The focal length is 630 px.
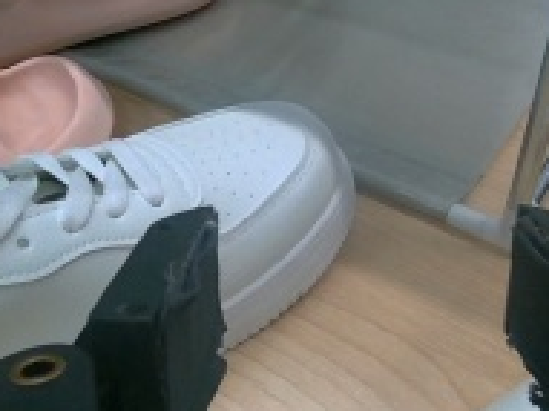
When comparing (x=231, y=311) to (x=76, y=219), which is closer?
(x=76, y=219)

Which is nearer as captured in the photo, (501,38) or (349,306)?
(349,306)

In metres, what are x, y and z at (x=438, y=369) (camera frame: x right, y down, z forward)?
(0.065, 0.065, 0.242)

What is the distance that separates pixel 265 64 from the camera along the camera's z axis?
1.298 feet

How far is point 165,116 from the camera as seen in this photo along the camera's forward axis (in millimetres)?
375

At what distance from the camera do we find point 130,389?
7.6 centimetres

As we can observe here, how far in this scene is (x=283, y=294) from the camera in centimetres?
25.6

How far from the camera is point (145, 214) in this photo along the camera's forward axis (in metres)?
0.218

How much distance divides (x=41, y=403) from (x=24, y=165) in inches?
6.85

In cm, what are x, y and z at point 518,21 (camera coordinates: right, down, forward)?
(16.0, -12.0, 40.0)

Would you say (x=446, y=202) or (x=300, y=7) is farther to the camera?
(x=300, y=7)

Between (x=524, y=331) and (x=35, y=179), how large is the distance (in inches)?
7.08

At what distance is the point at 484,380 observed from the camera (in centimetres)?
23.7

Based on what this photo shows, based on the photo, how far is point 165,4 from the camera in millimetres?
426

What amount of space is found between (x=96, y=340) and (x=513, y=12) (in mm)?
405

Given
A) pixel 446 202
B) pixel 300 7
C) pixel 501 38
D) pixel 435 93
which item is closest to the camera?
pixel 446 202

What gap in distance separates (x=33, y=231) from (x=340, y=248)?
141 mm

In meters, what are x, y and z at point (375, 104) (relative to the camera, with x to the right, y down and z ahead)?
(0.058, -0.058, 0.357)

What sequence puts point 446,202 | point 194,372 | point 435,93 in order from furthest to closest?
1. point 435,93
2. point 446,202
3. point 194,372

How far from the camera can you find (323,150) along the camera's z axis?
0.262 metres

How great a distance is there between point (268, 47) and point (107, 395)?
0.357 meters

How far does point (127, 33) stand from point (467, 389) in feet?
1.081

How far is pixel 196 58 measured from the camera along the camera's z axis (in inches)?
16.09
